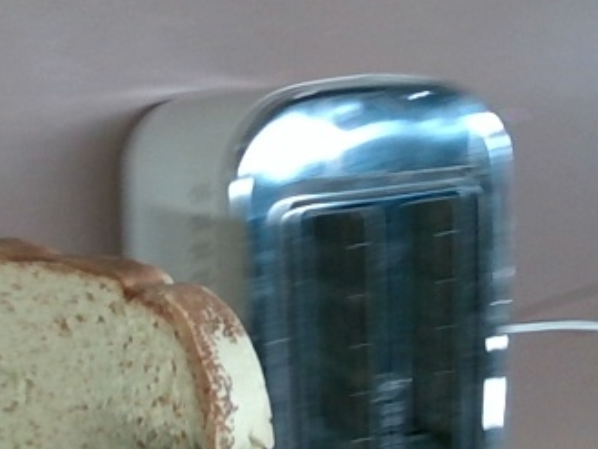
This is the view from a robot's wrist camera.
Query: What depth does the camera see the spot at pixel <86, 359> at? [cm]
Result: Roughly 17.4 cm.
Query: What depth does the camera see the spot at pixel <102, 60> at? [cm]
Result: Roughly 42.7 cm.
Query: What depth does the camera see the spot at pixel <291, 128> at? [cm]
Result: Roughly 29.5 cm.
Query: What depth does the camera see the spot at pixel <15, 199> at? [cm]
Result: Roughly 41.1 cm.
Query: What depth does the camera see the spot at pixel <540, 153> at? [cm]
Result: Roughly 61.7 cm.
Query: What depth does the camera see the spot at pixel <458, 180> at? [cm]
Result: Roughly 34.3 cm.
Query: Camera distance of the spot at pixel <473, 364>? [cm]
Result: Somewhere near 37.2 cm.
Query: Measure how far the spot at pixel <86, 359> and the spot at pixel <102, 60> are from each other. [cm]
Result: That's roughly 29.4 cm.
